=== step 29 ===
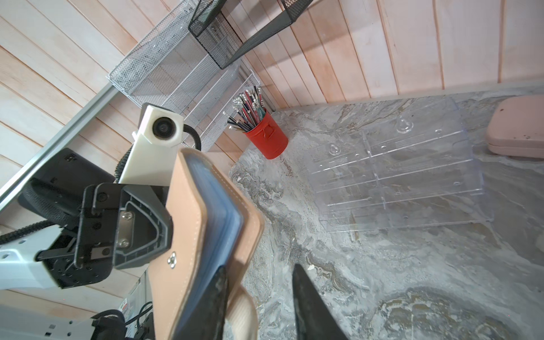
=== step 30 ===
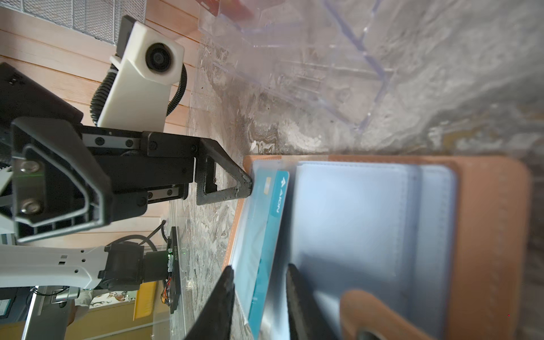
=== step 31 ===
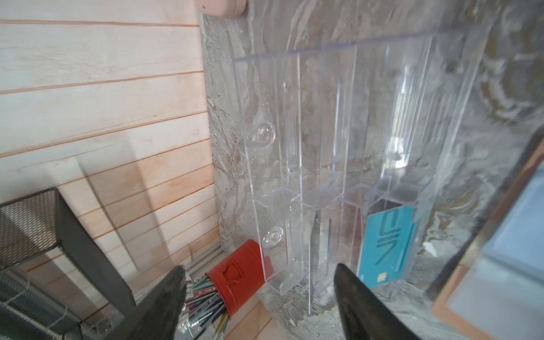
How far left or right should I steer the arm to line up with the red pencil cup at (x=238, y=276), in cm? Left 4.8 centimetres
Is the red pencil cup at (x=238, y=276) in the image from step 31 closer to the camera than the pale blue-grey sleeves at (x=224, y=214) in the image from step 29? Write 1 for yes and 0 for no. 0
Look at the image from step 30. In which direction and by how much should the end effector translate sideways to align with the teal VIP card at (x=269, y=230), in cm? Right 0.4 centimetres
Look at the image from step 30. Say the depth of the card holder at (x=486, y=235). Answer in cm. 5.2 centimetres
